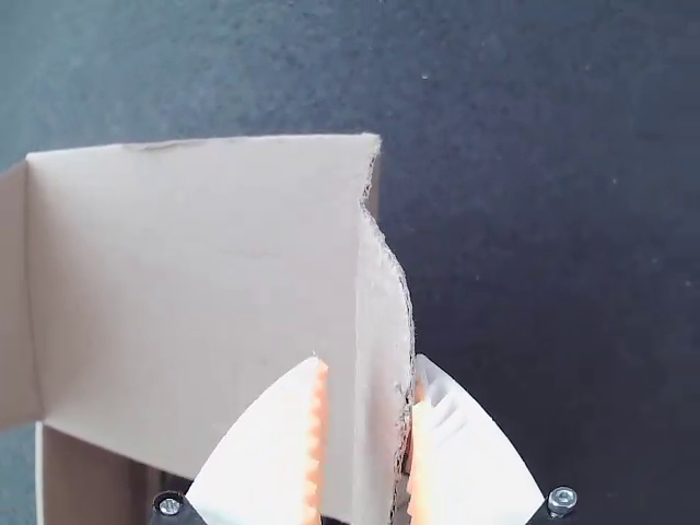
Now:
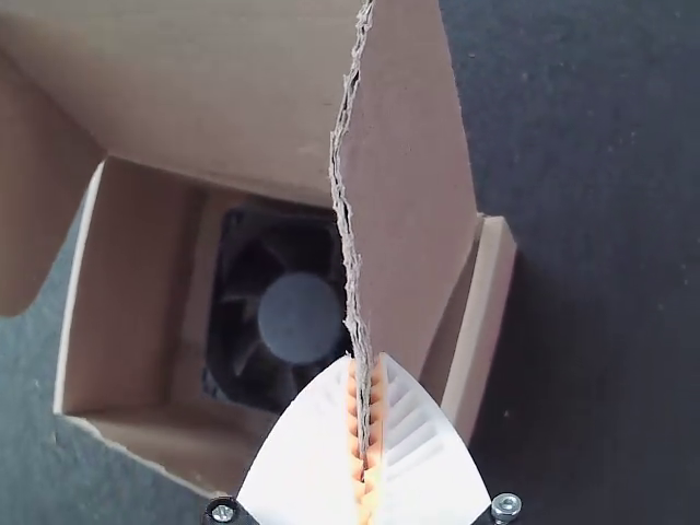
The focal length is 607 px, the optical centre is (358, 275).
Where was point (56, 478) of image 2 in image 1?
out of view
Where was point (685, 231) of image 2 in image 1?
[612, 442]
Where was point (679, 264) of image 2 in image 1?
[605, 475]
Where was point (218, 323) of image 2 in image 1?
out of view
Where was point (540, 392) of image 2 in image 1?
out of view
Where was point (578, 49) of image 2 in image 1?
[497, 254]
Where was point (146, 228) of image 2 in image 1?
[94, 471]
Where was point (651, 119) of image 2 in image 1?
[578, 327]
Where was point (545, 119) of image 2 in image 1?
[461, 343]
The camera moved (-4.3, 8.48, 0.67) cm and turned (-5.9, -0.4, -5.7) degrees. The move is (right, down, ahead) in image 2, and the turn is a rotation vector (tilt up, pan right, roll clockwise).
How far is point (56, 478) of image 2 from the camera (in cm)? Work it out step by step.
Match in image 1: out of view, so can't triangulate
Estimated depth ≈ 35.2 cm
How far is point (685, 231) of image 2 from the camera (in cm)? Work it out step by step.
Match in image 1: (612, 442)
Lens distortion: too large to triangulate
Estimated depth ≈ 24.8 cm
